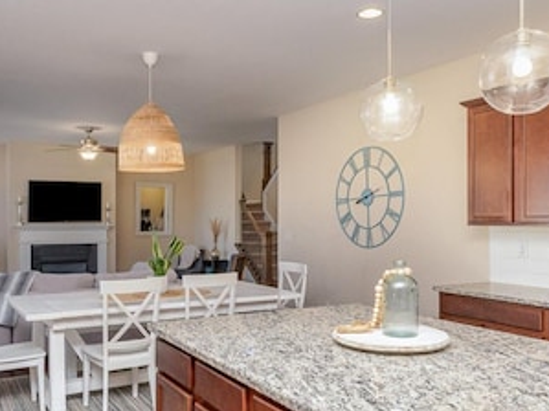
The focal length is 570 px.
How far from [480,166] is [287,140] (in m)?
3.02

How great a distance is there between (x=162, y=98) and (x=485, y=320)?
3660 mm

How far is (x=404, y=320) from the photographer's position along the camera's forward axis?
210cm

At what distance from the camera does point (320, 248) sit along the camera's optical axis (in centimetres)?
624

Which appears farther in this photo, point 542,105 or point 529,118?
point 529,118

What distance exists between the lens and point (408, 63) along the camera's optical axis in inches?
182

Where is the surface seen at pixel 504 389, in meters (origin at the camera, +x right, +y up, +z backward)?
(0.63, -0.51, -1.57)

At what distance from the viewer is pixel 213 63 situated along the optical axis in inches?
176

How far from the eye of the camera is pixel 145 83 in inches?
200

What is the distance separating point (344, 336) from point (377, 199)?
135 inches

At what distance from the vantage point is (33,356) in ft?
12.6

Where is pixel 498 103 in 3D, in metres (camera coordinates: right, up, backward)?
(0.85, 0.39, -2.24)

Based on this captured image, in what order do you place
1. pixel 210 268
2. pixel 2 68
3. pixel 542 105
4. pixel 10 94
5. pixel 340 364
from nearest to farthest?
pixel 340 364 → pixel 542 105 → pixel 2 68 → pixel 10 94 → pixel 210 268

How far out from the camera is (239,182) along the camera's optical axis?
9.74m

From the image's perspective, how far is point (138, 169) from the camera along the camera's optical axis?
4125 mm

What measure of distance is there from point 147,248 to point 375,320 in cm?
885

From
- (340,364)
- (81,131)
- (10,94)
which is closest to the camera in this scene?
(340,364)

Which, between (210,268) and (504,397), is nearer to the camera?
(504,397)

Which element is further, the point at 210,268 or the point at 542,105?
the point at 210,268

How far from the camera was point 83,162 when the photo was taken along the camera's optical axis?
380 inches

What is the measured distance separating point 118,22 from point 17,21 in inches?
23.9

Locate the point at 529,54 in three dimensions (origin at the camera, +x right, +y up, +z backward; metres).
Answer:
(0.88, 0.52, -2.04)

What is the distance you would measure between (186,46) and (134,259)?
7.16m
